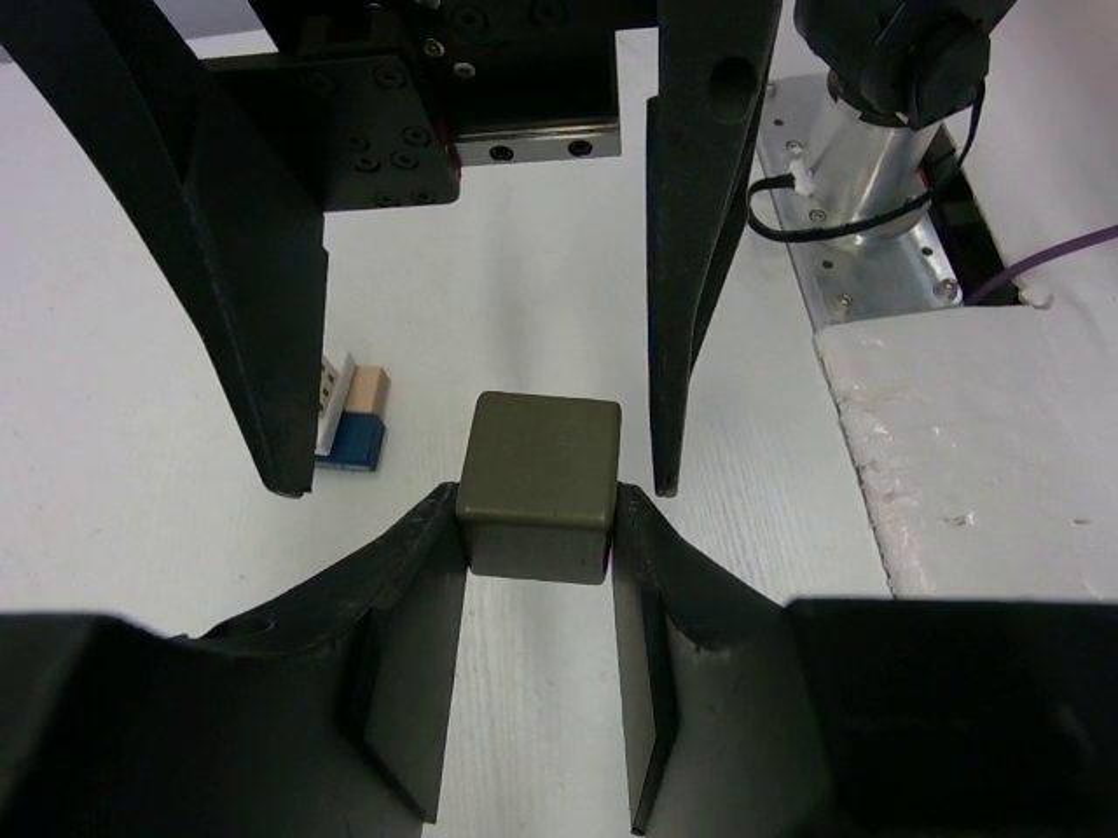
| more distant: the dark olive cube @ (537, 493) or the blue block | the blue block |
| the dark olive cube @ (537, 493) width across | 3.1 centimetres |
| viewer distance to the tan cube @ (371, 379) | 39.6 centimetres |
